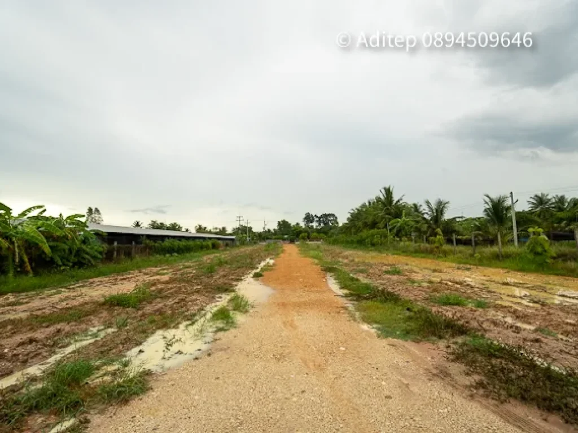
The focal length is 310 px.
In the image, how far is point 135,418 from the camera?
3125 millimetres

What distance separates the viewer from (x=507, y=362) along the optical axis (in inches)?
167

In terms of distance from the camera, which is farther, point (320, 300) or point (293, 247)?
point (293, 247)

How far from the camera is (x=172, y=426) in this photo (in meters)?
2.98

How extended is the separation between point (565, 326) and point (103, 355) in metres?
8.25

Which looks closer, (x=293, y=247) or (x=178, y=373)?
(x=178, y=373)

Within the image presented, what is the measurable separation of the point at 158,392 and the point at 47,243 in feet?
44.6

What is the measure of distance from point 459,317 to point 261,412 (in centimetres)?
514

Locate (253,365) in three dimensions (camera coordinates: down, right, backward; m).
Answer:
(2.09, -0.50, -4.40)

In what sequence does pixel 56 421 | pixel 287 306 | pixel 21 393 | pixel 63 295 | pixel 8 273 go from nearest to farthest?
pixel 56 421 < pixel 21 393 < pixel 287 306 < pixel 63 295 < pixel 8 273

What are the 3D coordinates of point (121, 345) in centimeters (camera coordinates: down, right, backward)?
(217, -282, -526)

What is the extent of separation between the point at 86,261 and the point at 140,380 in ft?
48.1

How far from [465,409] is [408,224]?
108 ft

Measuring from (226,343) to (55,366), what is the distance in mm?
2406

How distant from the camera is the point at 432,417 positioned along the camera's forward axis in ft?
10.2

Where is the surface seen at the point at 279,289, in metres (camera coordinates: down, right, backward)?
(2.55, -0.32, -10.91)

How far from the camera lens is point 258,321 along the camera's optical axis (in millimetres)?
6797

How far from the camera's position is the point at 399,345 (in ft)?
16.9

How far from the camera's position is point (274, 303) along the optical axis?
8.59m

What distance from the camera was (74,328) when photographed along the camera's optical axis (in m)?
6.31

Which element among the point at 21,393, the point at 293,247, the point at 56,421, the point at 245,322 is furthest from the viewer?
the point at 293,247

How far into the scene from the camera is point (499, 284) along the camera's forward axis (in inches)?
440

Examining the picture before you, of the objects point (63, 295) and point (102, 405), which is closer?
point (102, 405)
